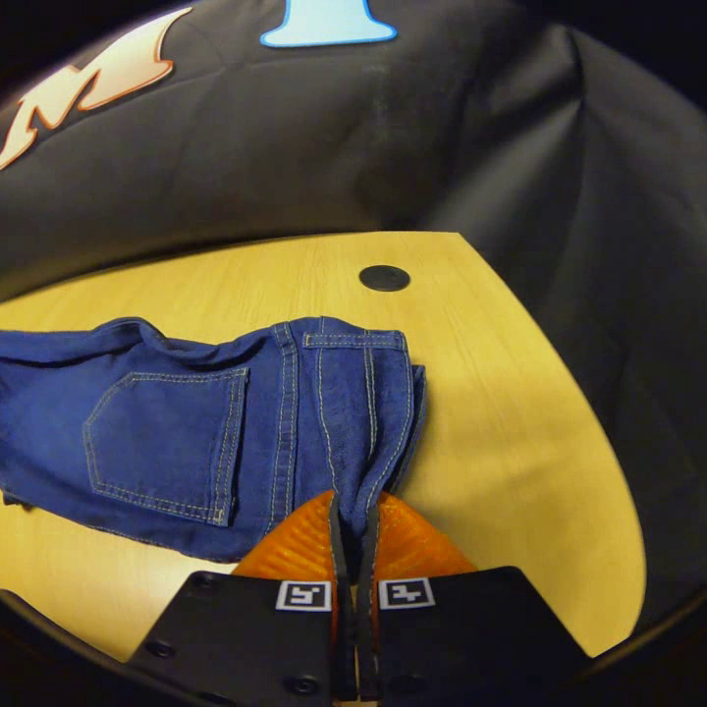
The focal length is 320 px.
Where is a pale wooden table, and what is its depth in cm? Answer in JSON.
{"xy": [510, 433], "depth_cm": 19.7}
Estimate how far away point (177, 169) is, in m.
0.27
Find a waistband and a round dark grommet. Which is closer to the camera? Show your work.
Waistband: at (354, 342), depth ≈ 21.0 cm
Round dark grommet: at (383, 277), depth ≈ 34.2 cm
Depths: 21.0 < 34.2
Closer to the camera: waistband
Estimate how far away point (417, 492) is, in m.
0.17
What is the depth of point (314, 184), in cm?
32.6
